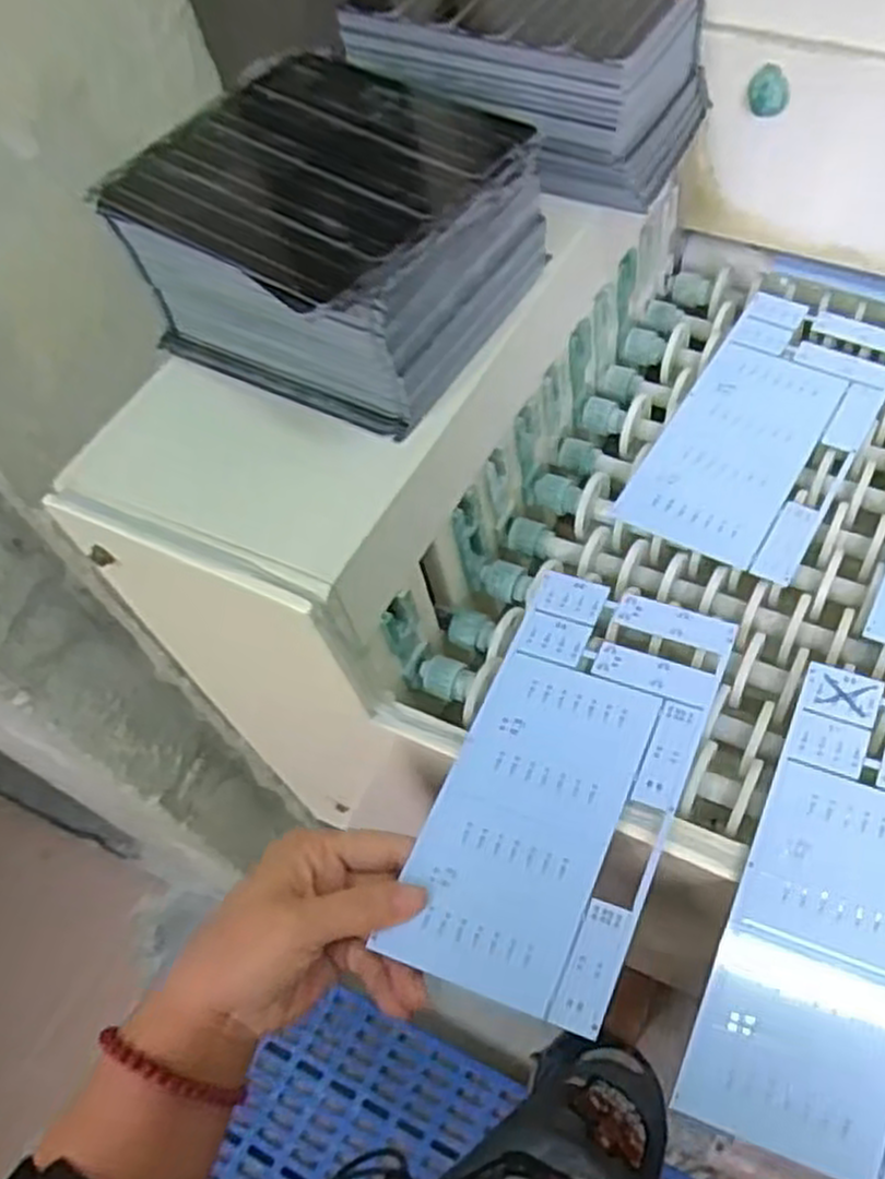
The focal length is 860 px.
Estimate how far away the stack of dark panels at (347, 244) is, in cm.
40.1
